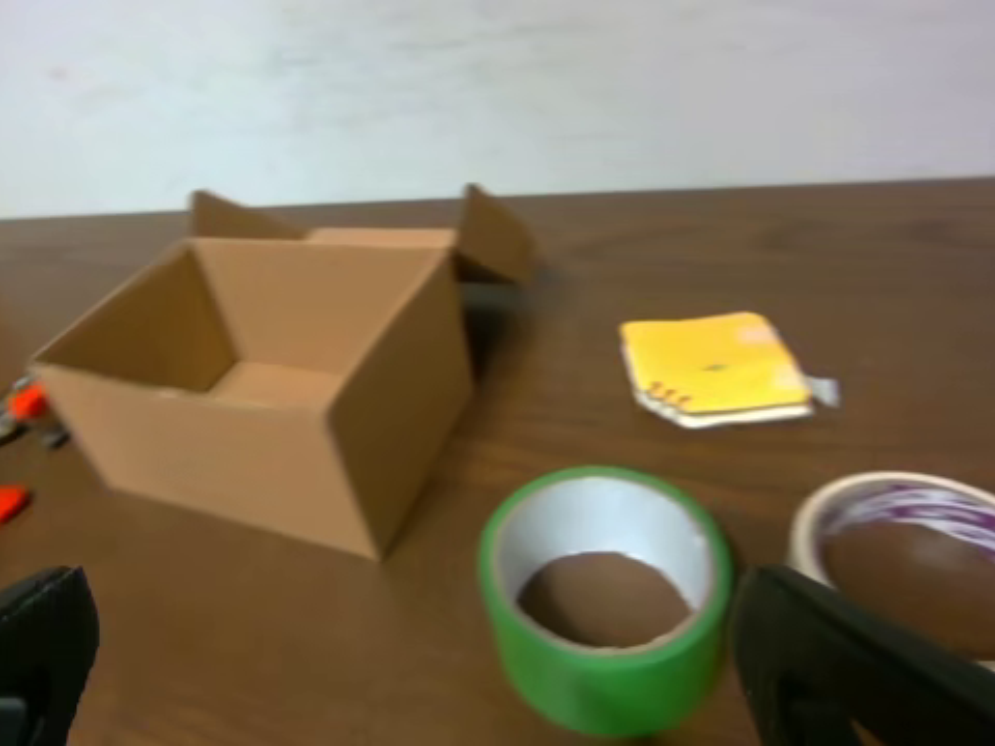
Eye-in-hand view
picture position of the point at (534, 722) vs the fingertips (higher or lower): lower
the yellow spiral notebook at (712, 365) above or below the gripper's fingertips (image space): above
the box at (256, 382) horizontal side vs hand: left
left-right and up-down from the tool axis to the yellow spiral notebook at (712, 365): 158 millimeters to the right, 74 millimeters down
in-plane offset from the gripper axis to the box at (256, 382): 108 millimeters to the left, 130 millimeters down
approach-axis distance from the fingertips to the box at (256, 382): 348 millimeters
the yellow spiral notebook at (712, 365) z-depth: 354 millimeters
